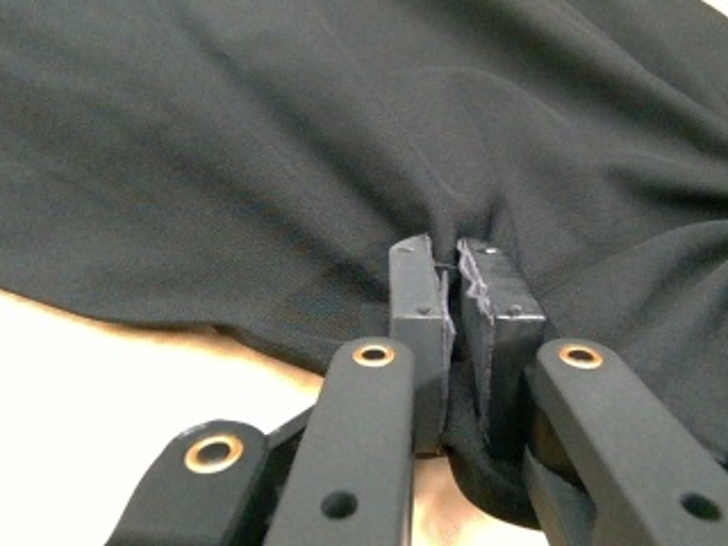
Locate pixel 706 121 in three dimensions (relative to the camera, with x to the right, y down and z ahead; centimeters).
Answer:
(12.2, -5.4, 16.7)

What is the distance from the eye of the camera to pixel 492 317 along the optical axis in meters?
0.077

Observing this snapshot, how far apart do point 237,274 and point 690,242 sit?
13.5 centimetres

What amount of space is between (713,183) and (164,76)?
0.183 m

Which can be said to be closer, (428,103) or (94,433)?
(94,433)

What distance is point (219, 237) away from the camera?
13.2cm

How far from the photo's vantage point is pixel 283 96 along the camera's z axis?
6.08 inches

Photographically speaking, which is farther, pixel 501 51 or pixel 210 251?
pixel 501 51

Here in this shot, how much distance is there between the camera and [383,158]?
139mm

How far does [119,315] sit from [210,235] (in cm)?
3.2

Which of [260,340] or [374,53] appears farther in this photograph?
[374,53]

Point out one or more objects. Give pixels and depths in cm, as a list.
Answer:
- garment [253, 146]: 14.4 cm

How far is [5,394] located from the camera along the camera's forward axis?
0.116 m

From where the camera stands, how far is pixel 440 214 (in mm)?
126

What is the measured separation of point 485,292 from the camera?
0.085m

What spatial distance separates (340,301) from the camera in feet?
0.397

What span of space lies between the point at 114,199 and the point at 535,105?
0.137 m

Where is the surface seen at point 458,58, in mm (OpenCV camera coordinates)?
(35, -79, 177)
